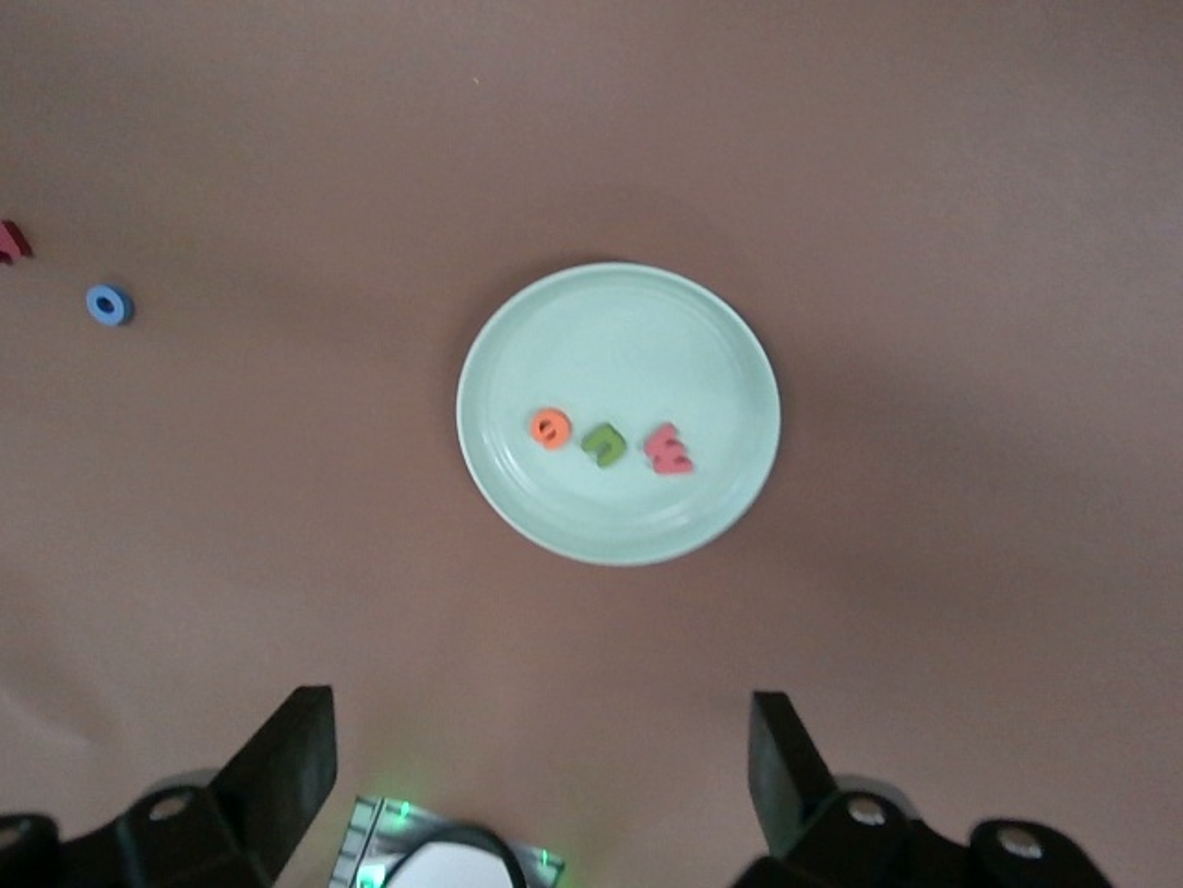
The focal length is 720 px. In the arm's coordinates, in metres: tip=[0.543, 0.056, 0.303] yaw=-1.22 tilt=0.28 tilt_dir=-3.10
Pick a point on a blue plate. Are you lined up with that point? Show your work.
Blue plate: at (625, 346)
Spot straight below the gripper: (615, 357)
Gap right in the image ≈ 0.006 m
Gap up in the image ≈ 0.007 m
Image right, in the arm's axes = (cos(yaw), sin(yaw)) = (cos(-1.22), sin(-1.22)) = (0.344, -0.939)
Image up, in the arm's axes = (-sin(yaw), cos(yaw)) = (0.939, 0.344)
Move = gap right × image right + gap up × image up = 0.006 × (0.344, -0.939) + 0.007 × (0.939, 0.344) = (0.009, -0.003) m
Target = tip + move = (0.543, 0.056) + (0.009, -0.003) = (0.552, 0.053) m
Length of the move = √(0.009² + (-0.003)²) = 0.009 m
Lined up (within 0.02 m)? 0.009 < 0.02, so yes
